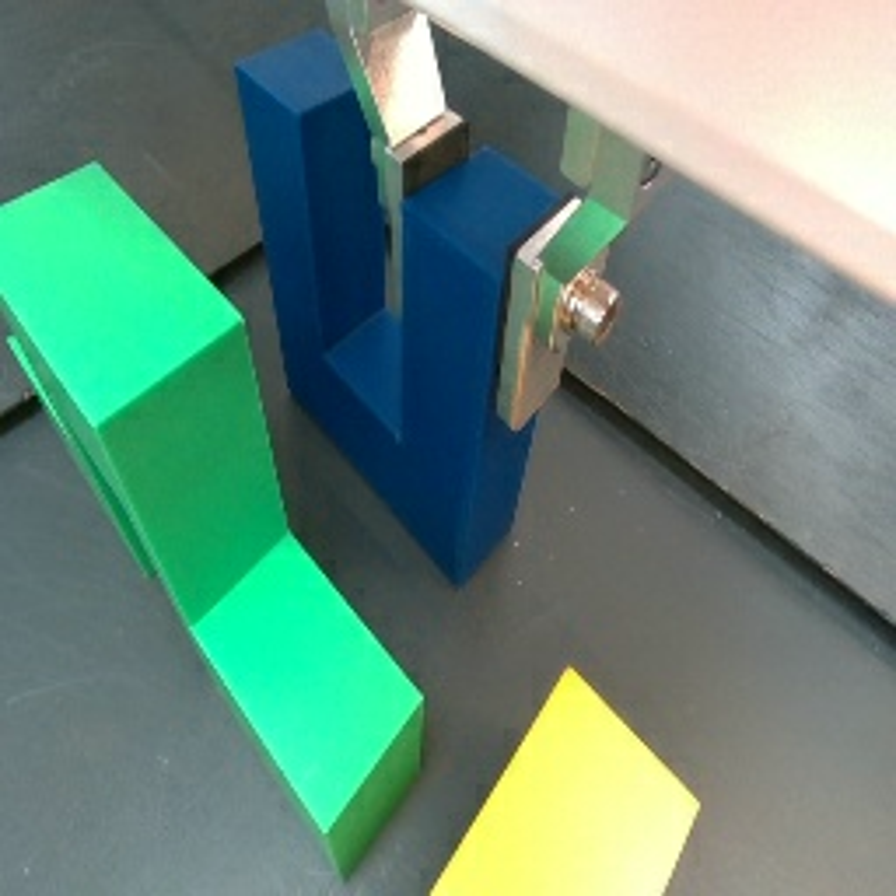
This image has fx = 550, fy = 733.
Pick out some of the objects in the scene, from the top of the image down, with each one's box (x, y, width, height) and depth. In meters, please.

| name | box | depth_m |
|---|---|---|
| green block | [0, 164, 424, 708] | 0.097 |
| yellow block | [434, 668, 266, 228] | 0.124 |

